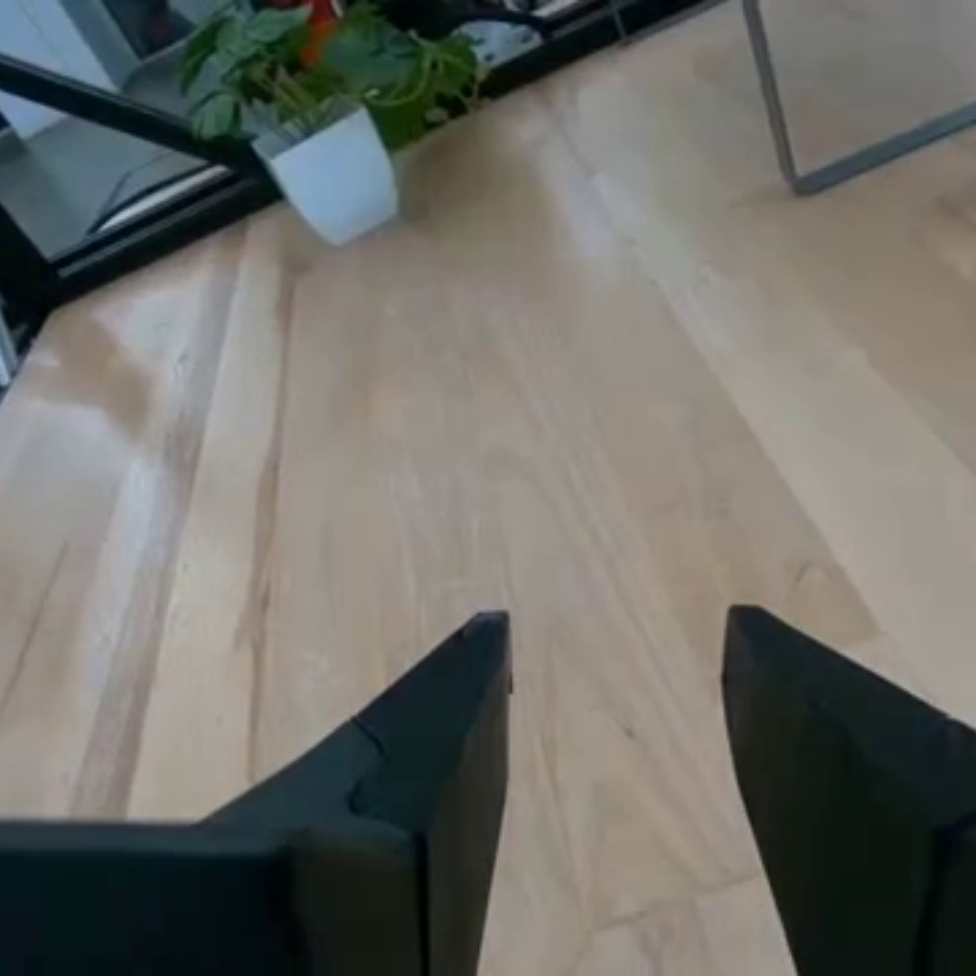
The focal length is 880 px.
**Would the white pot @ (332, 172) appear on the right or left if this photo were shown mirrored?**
Right

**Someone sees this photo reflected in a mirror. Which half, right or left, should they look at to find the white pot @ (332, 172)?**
Right

